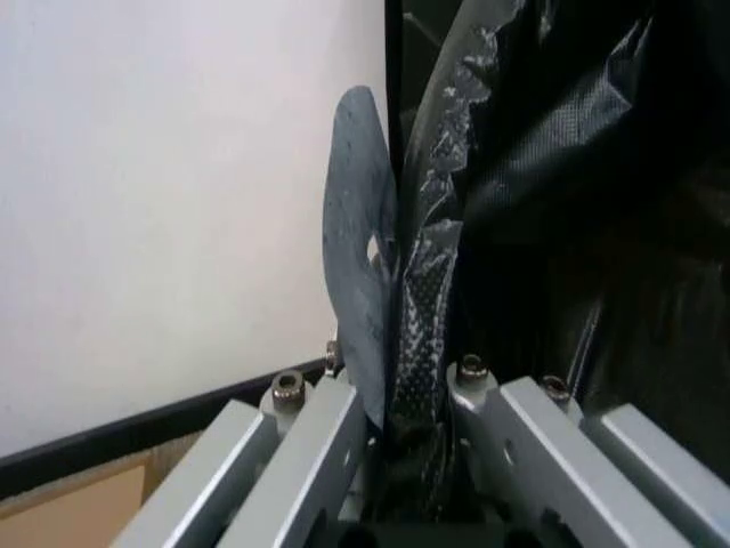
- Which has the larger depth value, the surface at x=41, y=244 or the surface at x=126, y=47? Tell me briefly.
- Farther: the surface at x=41, y=244
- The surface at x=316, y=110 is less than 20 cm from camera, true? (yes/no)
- no
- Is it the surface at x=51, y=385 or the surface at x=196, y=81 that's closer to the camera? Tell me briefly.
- The closer one is the surface at x=196, y=81.
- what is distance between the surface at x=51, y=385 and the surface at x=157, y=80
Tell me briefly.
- About 31.7 cm, straight-line.
